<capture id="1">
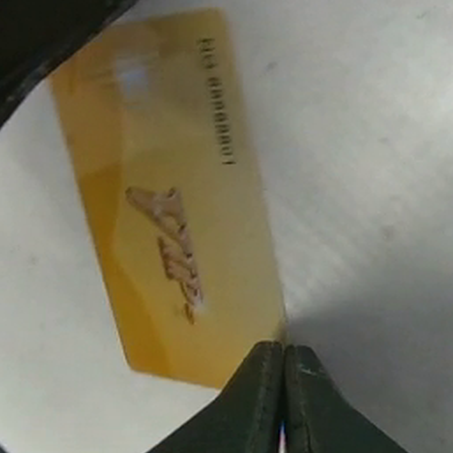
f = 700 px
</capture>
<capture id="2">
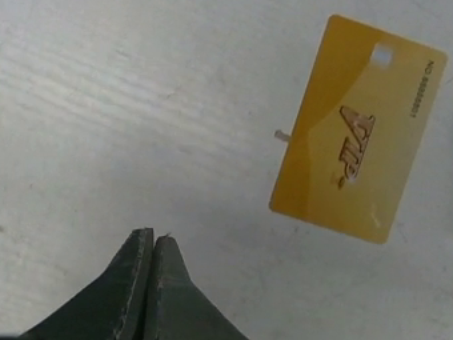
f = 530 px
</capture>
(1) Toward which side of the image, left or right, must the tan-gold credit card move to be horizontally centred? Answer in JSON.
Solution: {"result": "left"}
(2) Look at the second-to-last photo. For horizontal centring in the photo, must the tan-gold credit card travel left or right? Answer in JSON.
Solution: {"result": "right"}
